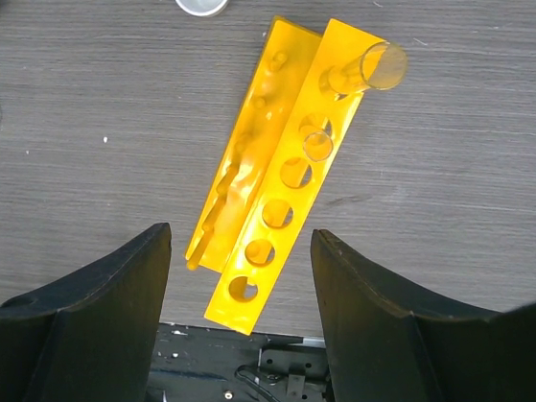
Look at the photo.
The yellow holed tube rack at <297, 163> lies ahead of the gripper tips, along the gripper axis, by 95 millimetres.
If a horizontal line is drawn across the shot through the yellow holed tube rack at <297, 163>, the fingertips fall below it.
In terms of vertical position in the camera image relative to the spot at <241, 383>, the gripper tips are further up.
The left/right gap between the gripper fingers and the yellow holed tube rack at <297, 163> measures 37 millimetres to the right.
